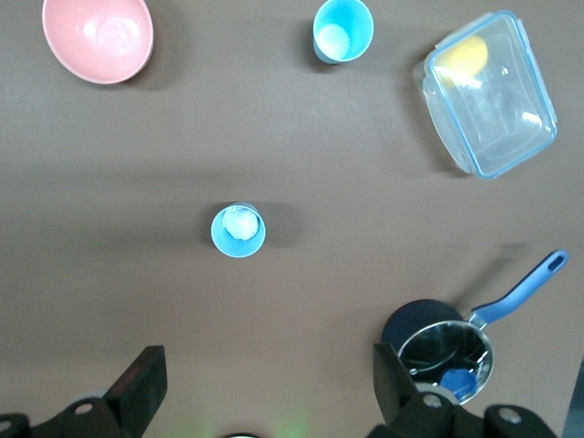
Prompt: need width of the cup near (238, 248)
(Unit: cm) Reply in plain English.
Response: My estimate is 8.4 cm.

Prompt: I'd like the distance from the camera to the cup near (238, 248). (Unit: cm) Reply in plain English.
Response: Depth: 53.5 cm.

